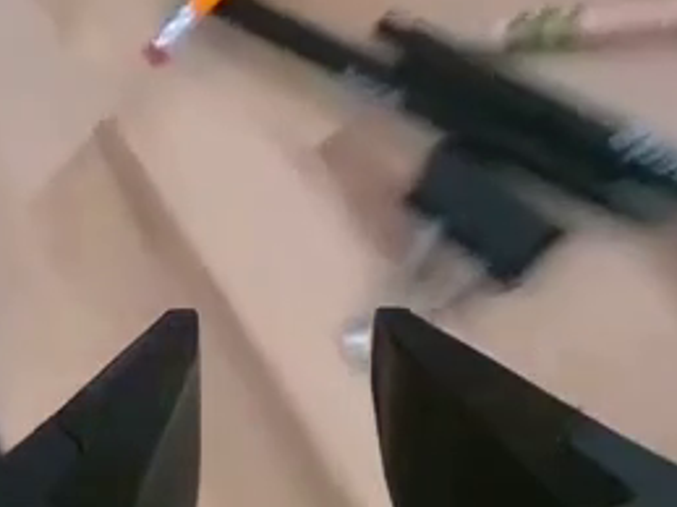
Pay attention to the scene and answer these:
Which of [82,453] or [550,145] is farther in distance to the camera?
[550,145]

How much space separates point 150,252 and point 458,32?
0.349ft

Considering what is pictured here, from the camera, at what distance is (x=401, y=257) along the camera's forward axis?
217 mm

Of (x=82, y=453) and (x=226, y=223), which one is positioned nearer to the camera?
(x=82, y=453)

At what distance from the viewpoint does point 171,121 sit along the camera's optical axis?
0.248m

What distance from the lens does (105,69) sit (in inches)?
10.21

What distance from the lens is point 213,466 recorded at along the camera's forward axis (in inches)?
9.19

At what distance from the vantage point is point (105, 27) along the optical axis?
26.1 centimetres

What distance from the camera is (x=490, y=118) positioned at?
0.663 feet

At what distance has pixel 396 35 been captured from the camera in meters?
0.216

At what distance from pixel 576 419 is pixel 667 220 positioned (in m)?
0.127

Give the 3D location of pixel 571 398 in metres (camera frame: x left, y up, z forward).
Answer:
(-0.050, -0.032, 0.199)

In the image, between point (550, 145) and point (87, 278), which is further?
point (87, 278)

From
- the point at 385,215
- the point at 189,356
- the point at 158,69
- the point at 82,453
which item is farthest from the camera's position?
the point at 158,69

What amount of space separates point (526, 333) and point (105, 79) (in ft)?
0.482

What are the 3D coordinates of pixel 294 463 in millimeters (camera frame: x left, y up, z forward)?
(12, -54, 224)

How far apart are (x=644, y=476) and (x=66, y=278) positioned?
0.219 m

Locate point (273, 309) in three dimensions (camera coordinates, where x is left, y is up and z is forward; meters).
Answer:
(0.018, -0.015, 0.230)

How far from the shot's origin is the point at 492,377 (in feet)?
0.287

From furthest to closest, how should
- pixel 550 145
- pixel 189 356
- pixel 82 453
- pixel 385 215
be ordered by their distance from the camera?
pixel 385 215
pixel 550 145
pixel 189 356
pixel 82 453

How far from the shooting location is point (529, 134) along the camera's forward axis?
199 mm

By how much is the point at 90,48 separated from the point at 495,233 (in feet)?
0.475
